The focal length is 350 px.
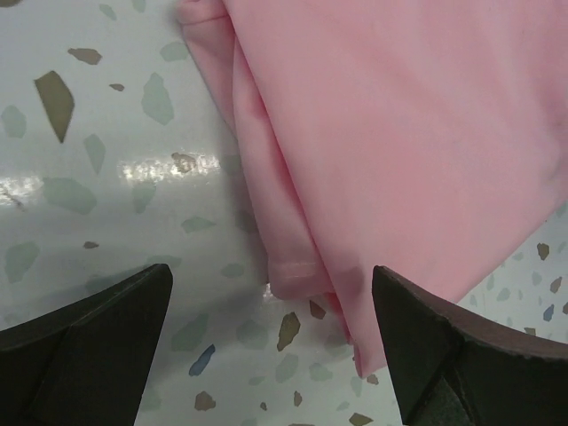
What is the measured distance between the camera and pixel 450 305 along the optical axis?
0.099m

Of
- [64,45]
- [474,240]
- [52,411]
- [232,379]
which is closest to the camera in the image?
[52,411]

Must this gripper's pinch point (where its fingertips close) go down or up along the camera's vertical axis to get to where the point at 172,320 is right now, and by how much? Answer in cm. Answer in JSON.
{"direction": "down", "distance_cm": 2.3}

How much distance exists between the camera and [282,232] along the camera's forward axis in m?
0.154

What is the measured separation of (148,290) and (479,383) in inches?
4.11

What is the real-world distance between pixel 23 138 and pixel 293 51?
0.374ft

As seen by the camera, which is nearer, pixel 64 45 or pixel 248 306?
pixel 64 45

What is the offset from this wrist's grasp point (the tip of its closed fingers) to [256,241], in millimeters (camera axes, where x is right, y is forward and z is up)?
(-8, 26, 11)

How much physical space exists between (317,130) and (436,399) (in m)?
0.111

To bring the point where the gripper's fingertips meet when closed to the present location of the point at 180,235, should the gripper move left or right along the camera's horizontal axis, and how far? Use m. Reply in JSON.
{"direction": "left", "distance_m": 0.041}

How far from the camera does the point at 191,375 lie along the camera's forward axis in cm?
16.0

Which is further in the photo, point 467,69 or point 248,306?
point 467,69

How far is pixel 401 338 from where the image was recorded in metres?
0.111

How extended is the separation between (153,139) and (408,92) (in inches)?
5.34

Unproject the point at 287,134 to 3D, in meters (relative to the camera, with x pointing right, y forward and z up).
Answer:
(-0.001, 0.148, 0.035)

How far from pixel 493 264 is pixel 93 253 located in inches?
8.96

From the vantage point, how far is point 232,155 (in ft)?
0.549

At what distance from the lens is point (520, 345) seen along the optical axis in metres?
0.068

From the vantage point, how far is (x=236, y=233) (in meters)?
0.169

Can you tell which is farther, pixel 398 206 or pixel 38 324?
pixel 398 206

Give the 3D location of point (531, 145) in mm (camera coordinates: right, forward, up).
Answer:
(173, 245, 51)

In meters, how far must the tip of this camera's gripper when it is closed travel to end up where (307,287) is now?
0.024

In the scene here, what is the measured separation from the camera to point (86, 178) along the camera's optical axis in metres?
0.140

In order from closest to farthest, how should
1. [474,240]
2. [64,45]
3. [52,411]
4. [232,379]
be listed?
[52,411]
[64,45]
[232,379]
[474,240]

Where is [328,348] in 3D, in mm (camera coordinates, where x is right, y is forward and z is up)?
(22, 195, -75)

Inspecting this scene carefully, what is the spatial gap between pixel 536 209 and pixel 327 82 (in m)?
0.188

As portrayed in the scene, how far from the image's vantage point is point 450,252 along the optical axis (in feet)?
0.652
